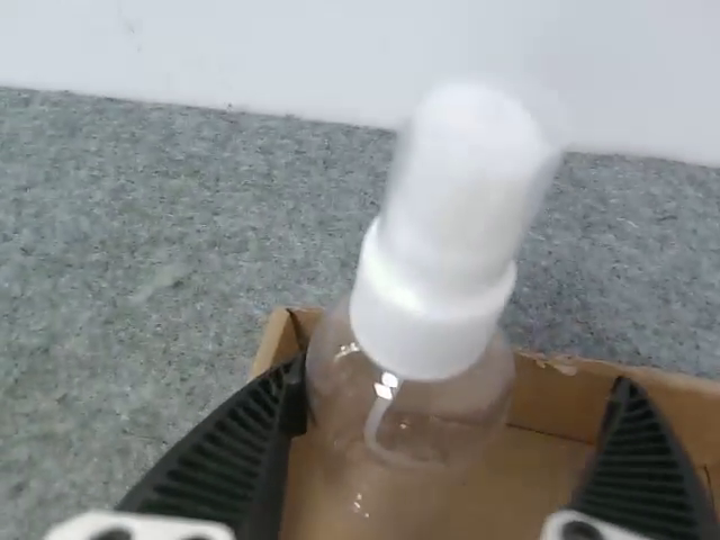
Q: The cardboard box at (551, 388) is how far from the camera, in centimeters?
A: That's 16.0 cm.
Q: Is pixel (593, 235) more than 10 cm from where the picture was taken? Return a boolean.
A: True
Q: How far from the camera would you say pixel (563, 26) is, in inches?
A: 8.5 in.
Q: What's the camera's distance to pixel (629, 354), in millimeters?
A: I'd estimate 204 mm.
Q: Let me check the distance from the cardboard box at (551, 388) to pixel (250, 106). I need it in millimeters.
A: That's roughly 207 mm.
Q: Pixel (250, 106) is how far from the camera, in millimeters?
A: I'd estimate 271 mm.
